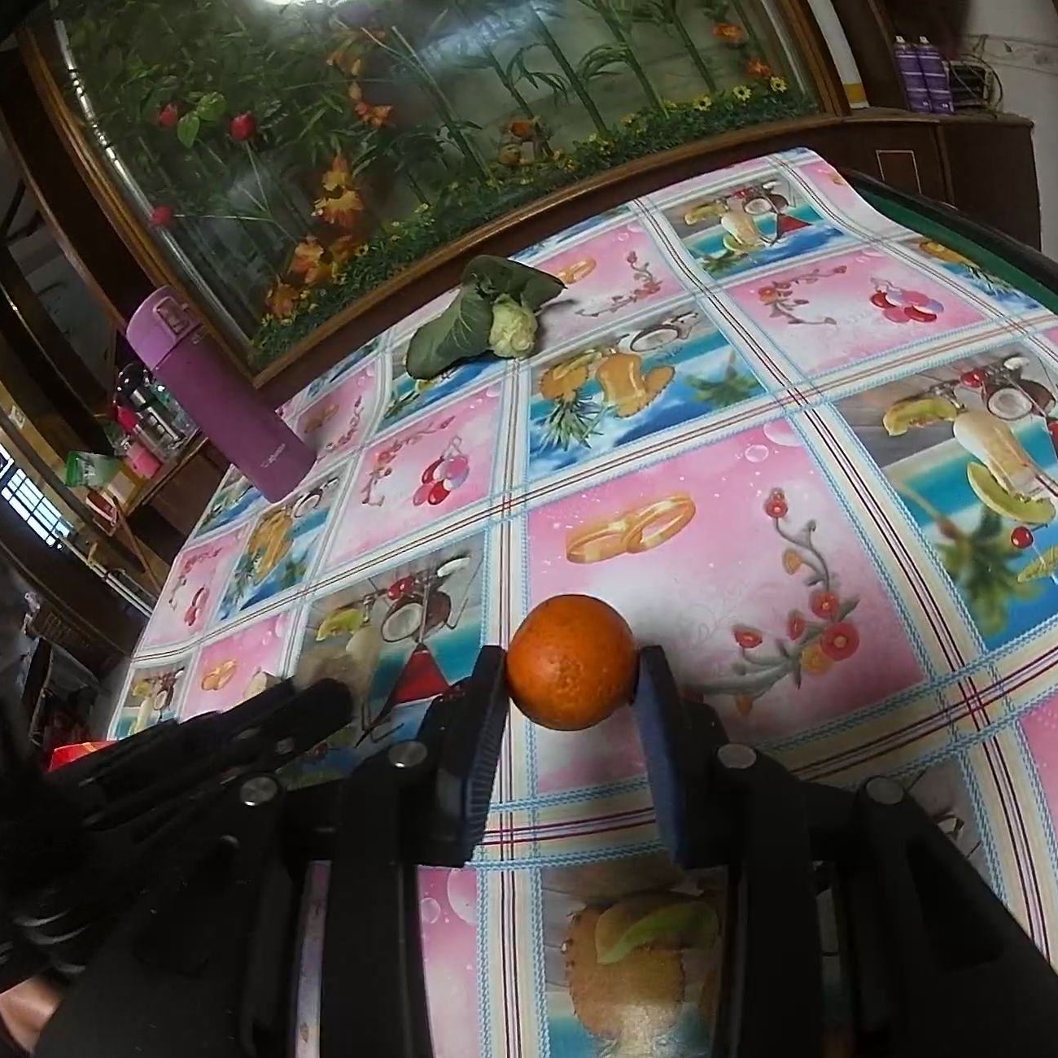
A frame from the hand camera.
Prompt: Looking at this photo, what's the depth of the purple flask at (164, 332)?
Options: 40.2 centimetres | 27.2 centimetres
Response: 27.2 centimetres

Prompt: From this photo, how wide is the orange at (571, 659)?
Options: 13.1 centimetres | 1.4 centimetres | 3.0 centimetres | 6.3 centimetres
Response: 3.0 centimetres

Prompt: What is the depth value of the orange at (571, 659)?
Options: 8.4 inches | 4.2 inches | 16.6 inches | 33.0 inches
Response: 4.2 inches

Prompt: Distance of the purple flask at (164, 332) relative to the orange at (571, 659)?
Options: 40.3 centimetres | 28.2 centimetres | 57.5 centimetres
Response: 40.3 centimetres

